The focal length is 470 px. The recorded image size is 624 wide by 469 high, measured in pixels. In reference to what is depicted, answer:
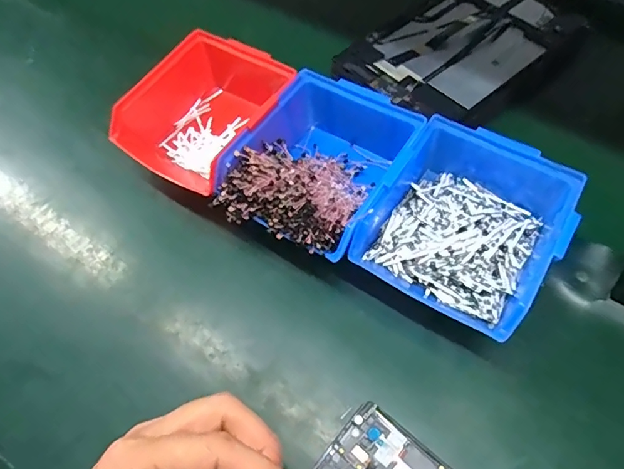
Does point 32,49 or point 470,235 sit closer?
point 470,235

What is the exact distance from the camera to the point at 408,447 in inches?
11.66

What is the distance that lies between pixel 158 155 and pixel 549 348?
375mm

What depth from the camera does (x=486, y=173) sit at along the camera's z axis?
1.294 feet

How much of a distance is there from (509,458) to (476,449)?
0.068 feet

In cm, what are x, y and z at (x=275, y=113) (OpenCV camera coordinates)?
(-3.0, -10.2, 39.3)

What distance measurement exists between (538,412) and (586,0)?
0.543 metres

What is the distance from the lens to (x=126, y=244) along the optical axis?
15.84 inches

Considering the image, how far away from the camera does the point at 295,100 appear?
406 millimetres

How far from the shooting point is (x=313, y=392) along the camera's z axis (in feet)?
1.091

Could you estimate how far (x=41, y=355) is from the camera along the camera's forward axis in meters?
0.351

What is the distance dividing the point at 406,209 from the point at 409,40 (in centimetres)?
22.4

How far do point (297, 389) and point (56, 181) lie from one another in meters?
0.303

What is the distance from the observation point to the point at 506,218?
37.3 cm

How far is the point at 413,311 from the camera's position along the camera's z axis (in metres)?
0.360

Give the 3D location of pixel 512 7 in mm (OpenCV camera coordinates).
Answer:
(222, -251, 516)

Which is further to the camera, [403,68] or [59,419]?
[403,68]

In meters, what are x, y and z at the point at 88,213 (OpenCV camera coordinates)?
(-0.203, -0.019, 0.423)

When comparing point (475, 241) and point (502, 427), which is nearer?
point (502, 427)

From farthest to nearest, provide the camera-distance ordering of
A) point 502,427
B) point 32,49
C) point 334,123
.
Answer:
point 32,49 > point 334,123 > point 502,427

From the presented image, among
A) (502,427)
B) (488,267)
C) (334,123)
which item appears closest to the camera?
(502,427)

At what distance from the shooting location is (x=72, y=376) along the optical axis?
34.1 cm

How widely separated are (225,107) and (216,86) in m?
0.025
